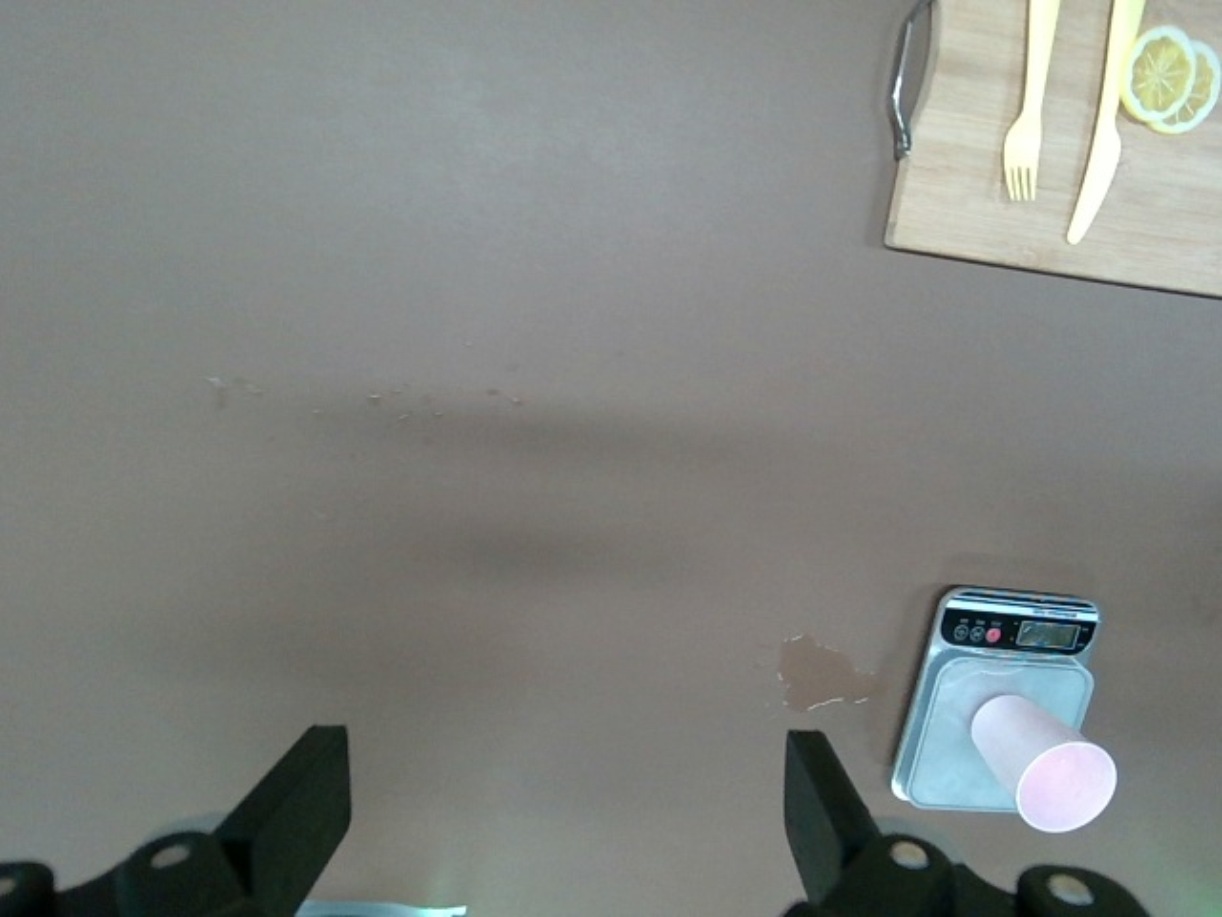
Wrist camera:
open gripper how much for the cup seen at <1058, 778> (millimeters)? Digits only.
66
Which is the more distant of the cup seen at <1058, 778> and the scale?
scale
